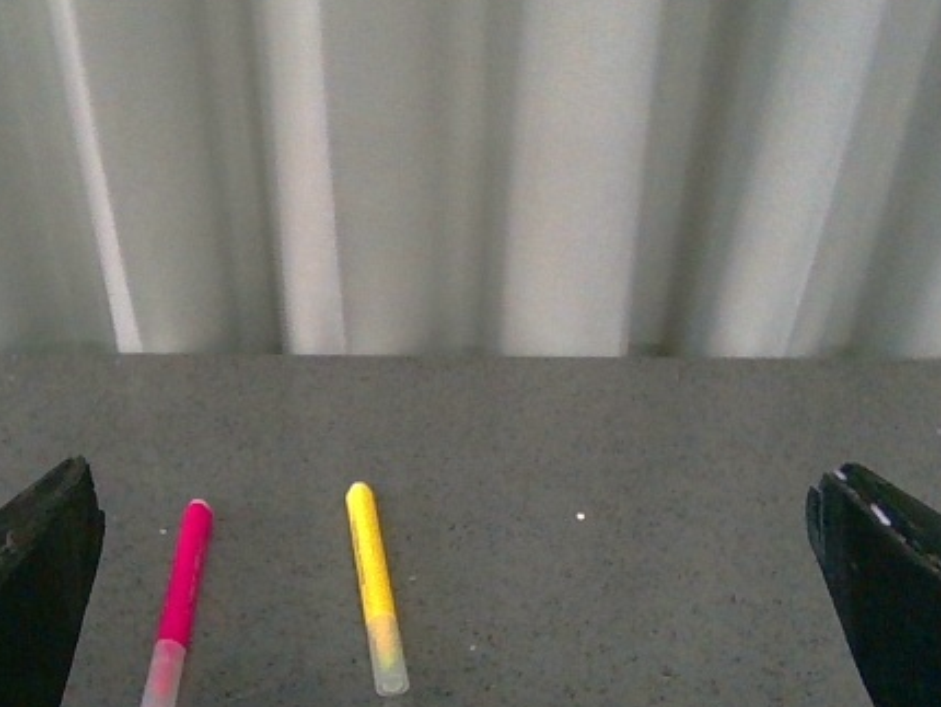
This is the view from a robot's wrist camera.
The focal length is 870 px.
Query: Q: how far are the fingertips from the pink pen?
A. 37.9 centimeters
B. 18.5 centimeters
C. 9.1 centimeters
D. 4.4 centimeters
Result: A. 37.9 centimeters
